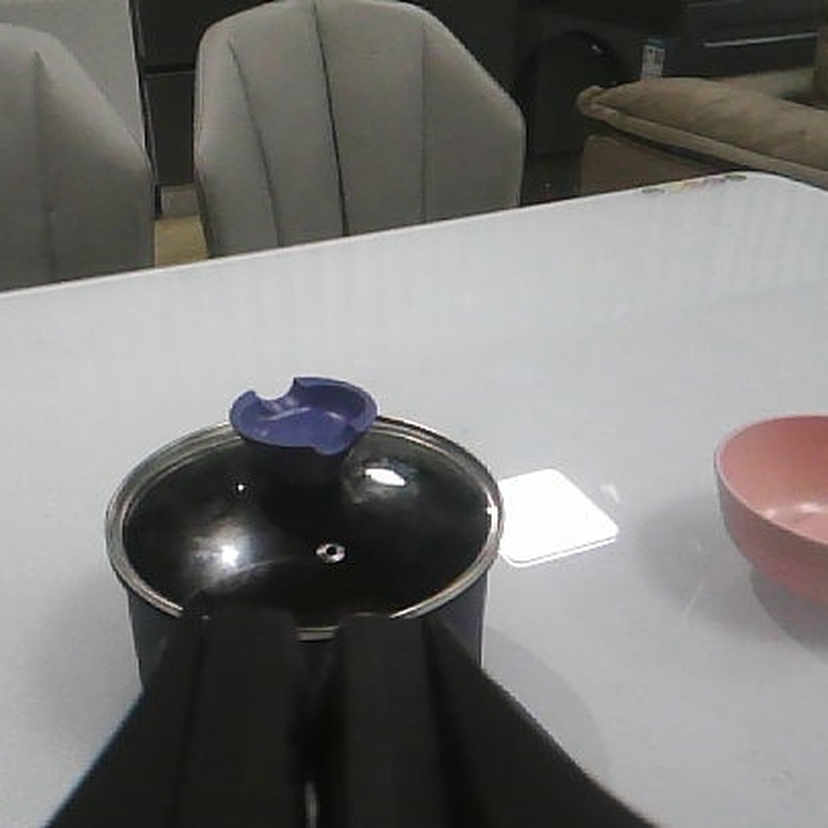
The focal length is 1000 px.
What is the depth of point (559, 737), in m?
0.43
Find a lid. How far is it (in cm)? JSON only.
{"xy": [392, 535], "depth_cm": 40.8}
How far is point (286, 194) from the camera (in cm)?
139.5
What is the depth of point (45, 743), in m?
0.44
